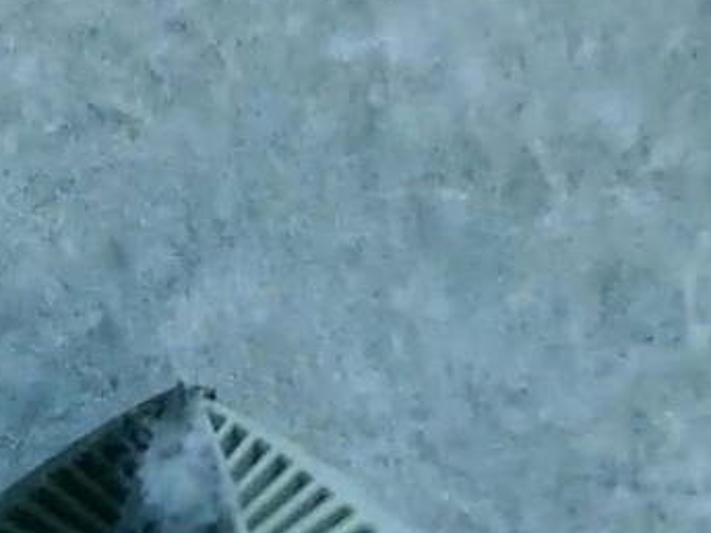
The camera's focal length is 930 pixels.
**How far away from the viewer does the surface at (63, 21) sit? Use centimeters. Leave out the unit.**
14.6

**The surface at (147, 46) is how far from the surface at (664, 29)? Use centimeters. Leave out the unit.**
7.6

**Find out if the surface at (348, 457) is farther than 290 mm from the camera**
no

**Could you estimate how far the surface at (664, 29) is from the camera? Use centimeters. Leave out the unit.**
14.2

